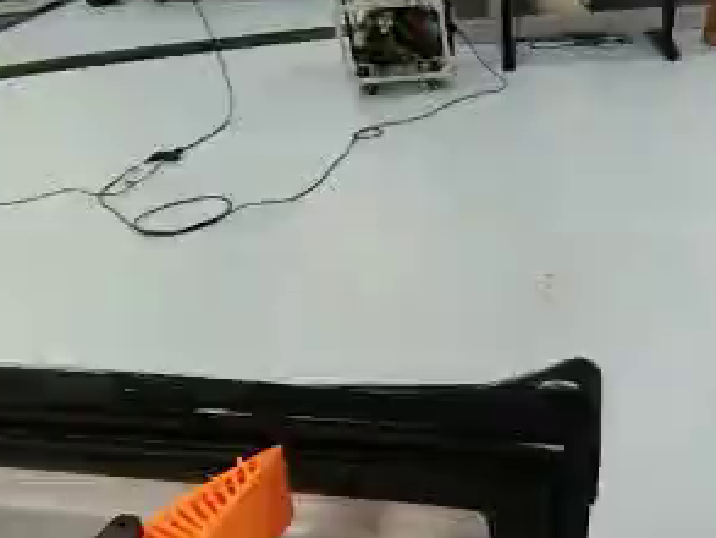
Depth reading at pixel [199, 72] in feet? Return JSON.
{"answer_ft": 12.4}
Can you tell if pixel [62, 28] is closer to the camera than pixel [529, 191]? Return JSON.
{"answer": false}
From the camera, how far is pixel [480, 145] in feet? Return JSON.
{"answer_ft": 7.8}
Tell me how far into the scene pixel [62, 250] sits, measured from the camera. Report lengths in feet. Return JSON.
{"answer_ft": 7.2}
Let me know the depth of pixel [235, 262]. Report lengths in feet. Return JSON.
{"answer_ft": 6.4}
